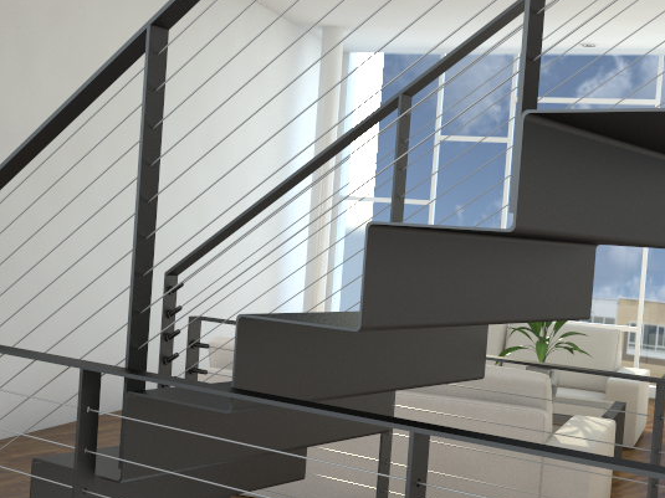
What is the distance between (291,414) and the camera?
7.85 ft

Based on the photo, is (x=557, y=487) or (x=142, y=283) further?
(x=557, y=487)

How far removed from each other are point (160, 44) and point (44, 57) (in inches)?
117

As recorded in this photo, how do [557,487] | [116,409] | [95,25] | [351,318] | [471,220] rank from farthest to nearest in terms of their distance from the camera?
[471,220] > [116,409] > [95,25] > [557,487] > [351,318]

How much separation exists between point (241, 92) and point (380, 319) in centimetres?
522

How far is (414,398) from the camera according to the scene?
3793 mm

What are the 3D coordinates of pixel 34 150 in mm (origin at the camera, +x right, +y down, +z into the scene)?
(-598, -197, 2188)

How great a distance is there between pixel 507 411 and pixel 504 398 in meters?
0.09

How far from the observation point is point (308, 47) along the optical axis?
7.86 meters

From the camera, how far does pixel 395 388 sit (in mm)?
2265

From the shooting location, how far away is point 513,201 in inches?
61.3

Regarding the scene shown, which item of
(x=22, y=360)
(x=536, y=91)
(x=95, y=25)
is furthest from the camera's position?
(x=95, y=25)

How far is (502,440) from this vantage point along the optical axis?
1513 millimetres

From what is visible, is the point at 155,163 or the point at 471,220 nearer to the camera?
the point at 155,163

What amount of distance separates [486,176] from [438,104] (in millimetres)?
657

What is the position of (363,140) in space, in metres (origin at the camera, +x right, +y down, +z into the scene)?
(0.24, -0.84, 8.57)

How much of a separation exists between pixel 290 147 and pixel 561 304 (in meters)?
5.46

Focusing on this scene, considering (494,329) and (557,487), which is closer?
(557,487)

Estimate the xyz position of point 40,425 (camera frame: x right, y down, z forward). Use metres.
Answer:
(-1.33, 0.80, 4.94)

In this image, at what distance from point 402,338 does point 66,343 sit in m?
3.17

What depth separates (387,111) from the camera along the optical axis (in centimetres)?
274

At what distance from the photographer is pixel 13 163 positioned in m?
2.20

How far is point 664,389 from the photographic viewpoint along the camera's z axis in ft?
8.03
